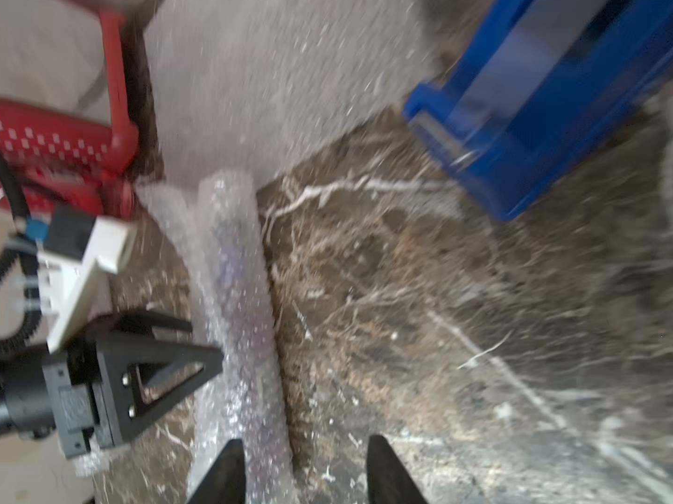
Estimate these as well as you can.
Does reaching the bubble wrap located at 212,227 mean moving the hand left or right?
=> left
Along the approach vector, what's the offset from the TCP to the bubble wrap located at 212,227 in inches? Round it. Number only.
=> 7
